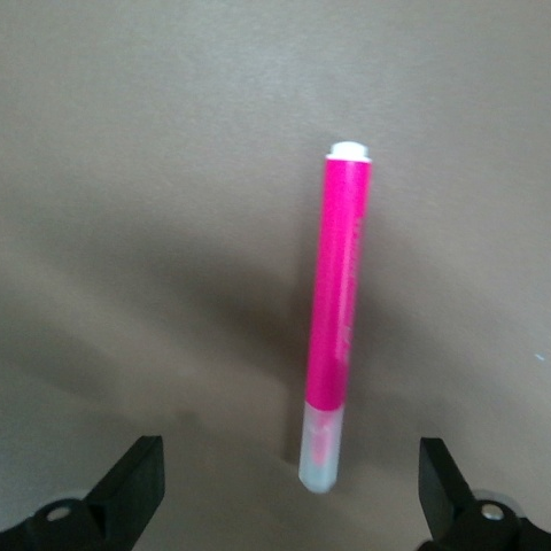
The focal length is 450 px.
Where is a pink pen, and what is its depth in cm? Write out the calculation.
Position in the image: (338, 316)
Endpoints: (315, 493), (350, 141)
Apparent size = sqrt((350 - 315)^2 + (493 - 141)^2) = 354 px
True size ≈ 13.4 cm
Depth = focal length * true size / apparent size = 450 * 13.4 / 354 = 17.0 cm
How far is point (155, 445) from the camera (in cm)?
14.4
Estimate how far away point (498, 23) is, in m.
0.145
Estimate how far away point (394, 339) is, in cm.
16.9
